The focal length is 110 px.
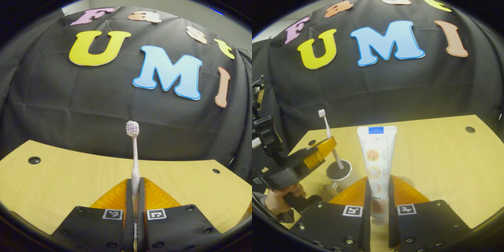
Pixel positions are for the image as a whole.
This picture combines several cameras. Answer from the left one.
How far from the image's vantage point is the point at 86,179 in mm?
317

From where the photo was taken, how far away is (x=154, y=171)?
43.0cm

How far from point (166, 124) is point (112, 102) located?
1.006 ft

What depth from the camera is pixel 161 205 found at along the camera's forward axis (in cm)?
6.6

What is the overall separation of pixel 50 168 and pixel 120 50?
2.249ft

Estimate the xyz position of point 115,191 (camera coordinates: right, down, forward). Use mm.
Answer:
(-12, 75, 94)

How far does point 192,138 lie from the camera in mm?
610

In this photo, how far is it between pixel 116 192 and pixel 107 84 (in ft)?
1.688

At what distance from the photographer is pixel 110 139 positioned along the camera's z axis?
1.852 feet

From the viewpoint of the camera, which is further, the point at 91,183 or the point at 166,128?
the point at 166,128

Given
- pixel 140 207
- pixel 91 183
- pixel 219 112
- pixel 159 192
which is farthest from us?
pixel 219 112

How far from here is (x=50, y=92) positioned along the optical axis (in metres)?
0.478

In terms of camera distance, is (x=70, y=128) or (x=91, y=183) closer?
(x=91, y=183)

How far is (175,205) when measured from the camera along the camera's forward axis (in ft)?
0.200

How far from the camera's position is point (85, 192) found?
25.6cm

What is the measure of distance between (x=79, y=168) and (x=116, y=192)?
335mm

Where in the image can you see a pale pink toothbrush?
(133, 147)

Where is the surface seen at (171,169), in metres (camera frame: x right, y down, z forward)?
(0.211, 0.232, 0.462)
